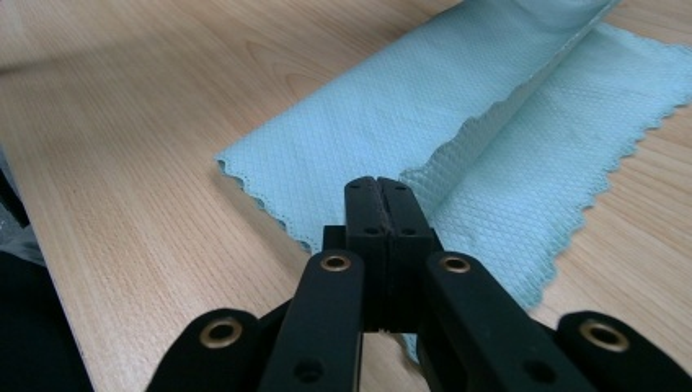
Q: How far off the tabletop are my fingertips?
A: 2.8 cm
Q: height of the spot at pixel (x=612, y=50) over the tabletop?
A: 0.0 cm
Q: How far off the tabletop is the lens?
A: 12.2 cm
